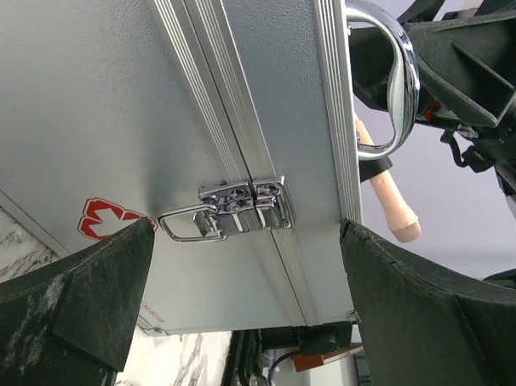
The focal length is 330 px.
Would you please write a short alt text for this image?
A silver case with a metal latch and a shiny curved handle, seen between two dark gripper fingers.
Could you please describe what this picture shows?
It shows a close, tilted view of a silver-grey case with metal trim, a latch, a chrome handle and a red marking, with dark gripper fingers at the edges and other equipment in the background.
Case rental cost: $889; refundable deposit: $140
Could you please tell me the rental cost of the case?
The rental cost is $889.
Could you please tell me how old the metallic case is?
I'm sorry, but the age of the case can't be determined from this photo.
